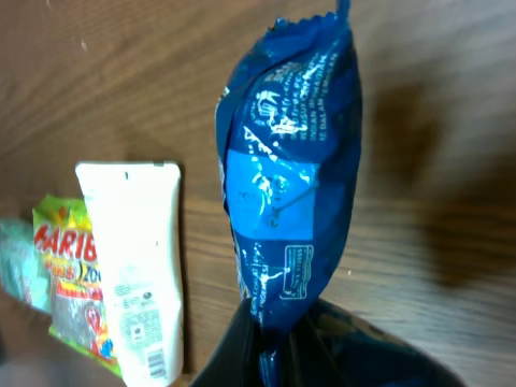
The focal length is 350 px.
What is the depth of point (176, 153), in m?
0.26
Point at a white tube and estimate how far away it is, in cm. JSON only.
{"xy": [129, 189], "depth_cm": 25.4}
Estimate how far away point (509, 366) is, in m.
0.18
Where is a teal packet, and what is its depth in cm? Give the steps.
Position in the image: (24, 275)
Edges: (11, 218), (30, 305)
Size in pixels = sqrt((30 - 11)^2 + (305 - 218)^2) = 89 px
Physical size: about 10.5 cm
Depth = focal length * physical size / size in pixels = 350 * 10.5 / 89 = 41.3 cm
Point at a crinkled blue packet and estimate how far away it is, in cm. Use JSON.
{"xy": [289, 108], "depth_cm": 6.8}
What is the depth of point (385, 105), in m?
0.17
